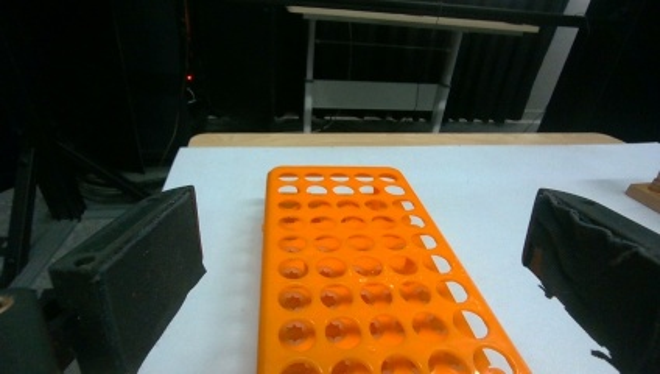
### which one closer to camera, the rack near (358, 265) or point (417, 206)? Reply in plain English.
The rack near (358, 265) is closest.

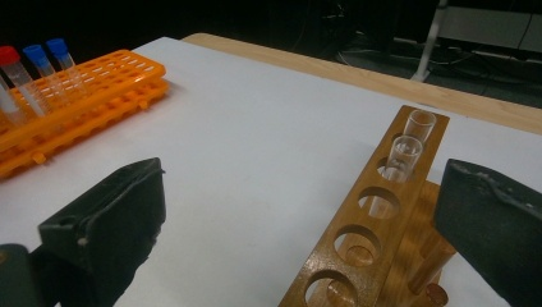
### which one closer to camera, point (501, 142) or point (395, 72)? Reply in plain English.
Point (501, 142) is closest.

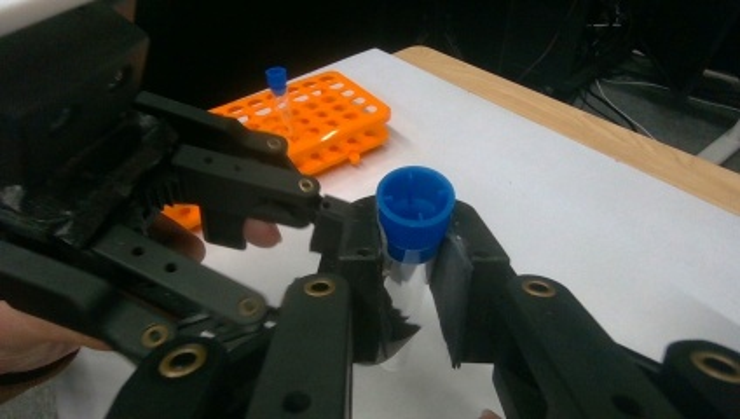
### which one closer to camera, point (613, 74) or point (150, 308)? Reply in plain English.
Point (150, 308) is closest.

